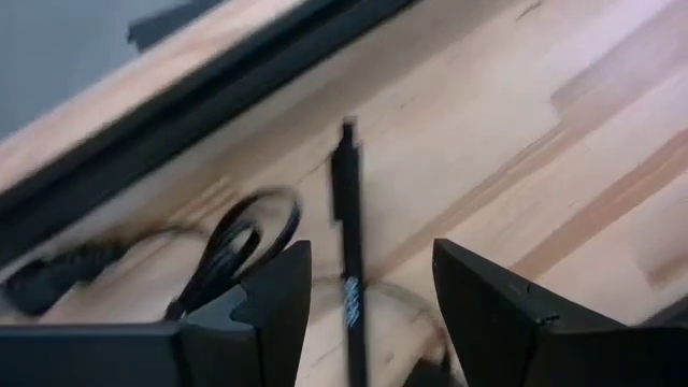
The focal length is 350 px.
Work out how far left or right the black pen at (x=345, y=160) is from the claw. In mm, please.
11 mm left
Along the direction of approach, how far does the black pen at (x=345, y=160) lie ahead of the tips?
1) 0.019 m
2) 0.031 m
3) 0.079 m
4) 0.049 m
4
